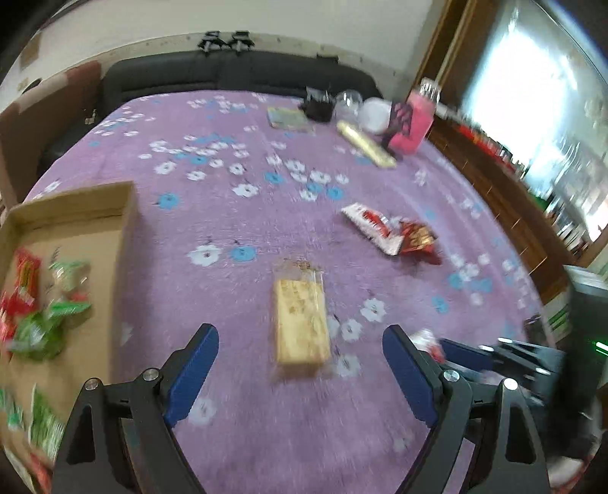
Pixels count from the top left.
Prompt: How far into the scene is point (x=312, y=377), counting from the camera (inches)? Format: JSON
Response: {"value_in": 5.8}

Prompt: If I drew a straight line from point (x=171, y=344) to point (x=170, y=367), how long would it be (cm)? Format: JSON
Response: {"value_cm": 7.6}

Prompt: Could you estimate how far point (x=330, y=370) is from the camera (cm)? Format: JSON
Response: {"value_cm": 15.2}

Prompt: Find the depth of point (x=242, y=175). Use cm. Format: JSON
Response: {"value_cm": 25.8}

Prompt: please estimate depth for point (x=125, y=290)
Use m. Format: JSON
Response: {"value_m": 0.145}

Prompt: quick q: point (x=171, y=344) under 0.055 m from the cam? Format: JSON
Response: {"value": false}

